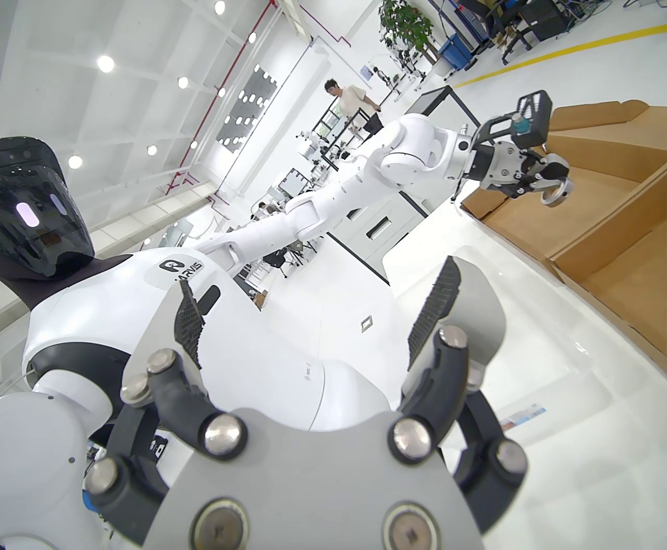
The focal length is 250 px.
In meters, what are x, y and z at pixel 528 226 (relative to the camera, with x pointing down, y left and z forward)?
(-0.087, -0.432, 0.483)

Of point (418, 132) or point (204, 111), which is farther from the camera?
point (204, 111)

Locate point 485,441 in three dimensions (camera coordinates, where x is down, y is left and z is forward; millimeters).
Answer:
(48, -47, 65)

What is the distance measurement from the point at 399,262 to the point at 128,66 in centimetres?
518.7

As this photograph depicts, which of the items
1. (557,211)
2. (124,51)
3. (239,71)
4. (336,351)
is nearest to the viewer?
(557,211)

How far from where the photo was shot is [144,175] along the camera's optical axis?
547.7cm

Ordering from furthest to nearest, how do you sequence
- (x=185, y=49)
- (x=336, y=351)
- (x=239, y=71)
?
(x=239, y=71)
(x=185, y=49)
(x=336, y=351)

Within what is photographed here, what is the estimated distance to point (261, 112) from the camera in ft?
17.968

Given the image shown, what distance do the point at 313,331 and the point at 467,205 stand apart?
8.104 feet

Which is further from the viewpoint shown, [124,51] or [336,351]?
[124,51]

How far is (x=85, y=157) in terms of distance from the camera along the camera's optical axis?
412.8cm

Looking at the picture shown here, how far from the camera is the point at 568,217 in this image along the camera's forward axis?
16.42 inches

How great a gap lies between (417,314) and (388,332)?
46.41 inches

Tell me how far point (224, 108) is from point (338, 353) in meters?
5.856

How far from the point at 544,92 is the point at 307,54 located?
21.015 feet

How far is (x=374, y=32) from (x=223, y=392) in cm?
640.8

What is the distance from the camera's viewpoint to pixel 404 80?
4.644 m

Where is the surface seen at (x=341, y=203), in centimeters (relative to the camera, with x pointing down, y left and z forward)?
(-13.4, -4.6, 51.7)

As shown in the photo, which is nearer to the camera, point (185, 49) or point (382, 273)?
point (382, 273)

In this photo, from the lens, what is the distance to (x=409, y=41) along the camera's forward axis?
12.926 feet

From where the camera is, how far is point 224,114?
18.041 feet

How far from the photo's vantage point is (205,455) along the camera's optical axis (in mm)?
54

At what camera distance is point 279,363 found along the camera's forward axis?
44.8 centimetres
